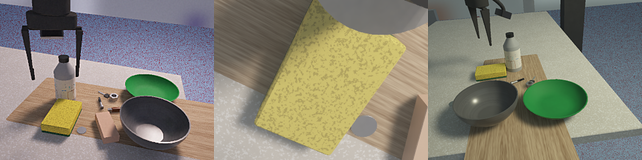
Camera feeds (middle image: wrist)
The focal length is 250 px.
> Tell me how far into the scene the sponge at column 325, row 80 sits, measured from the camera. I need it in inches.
7 in
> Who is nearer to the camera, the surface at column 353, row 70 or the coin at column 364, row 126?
the surface at column 353, row 70
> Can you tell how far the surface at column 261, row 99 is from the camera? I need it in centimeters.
23 cm
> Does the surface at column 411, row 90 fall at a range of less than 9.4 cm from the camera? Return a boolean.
false
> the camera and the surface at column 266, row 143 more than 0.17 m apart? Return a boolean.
true
